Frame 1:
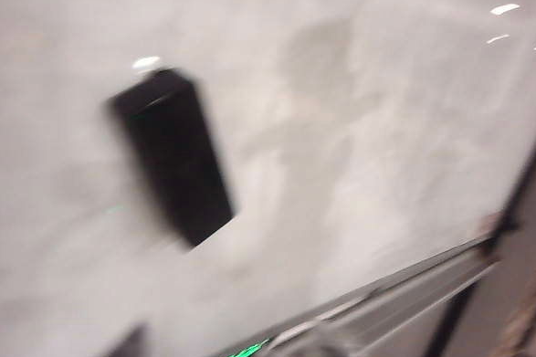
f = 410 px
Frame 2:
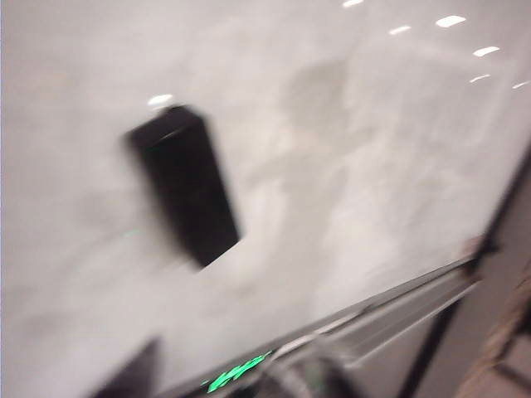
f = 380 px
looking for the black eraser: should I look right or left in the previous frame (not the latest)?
left
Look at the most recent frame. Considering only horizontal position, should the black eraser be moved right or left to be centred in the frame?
right
